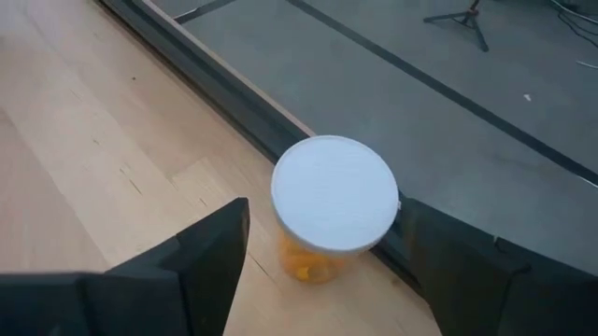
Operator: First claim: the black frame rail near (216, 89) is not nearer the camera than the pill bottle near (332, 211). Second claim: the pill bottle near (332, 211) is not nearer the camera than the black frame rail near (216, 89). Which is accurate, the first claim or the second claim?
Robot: the first claim
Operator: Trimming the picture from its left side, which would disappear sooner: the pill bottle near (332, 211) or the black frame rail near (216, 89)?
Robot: the black frame rail
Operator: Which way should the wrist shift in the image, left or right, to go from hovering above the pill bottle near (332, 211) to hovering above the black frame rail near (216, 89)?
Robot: left
